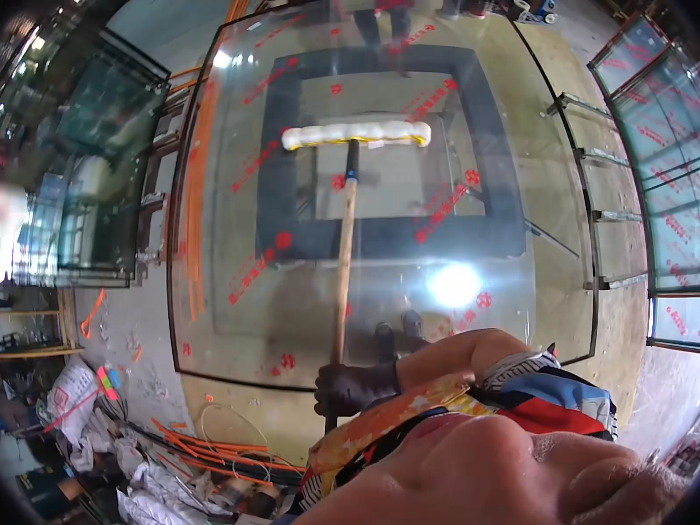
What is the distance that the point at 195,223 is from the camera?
4.720 ft

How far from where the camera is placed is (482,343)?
34.0 cm

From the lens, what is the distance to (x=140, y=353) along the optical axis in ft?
4.696

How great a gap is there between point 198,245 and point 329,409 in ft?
4.518

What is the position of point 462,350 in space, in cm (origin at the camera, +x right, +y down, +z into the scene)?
(16.4, 12.8, 35.4)

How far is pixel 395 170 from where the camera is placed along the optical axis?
3.420 ft

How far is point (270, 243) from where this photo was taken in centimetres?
65.8

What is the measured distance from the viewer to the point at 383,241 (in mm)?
660

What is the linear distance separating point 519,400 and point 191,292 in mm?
1617

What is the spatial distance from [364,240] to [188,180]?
1369 millimetres

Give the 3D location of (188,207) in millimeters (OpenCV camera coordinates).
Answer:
(-1004, -341, 1427)

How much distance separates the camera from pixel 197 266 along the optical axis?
1.402 m

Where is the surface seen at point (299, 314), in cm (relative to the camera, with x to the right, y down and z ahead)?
(-23.6, 24.6, 124.4)

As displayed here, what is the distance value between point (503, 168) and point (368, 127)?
0.364 m

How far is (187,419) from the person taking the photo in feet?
4.345

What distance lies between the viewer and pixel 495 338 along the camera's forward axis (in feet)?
1.078
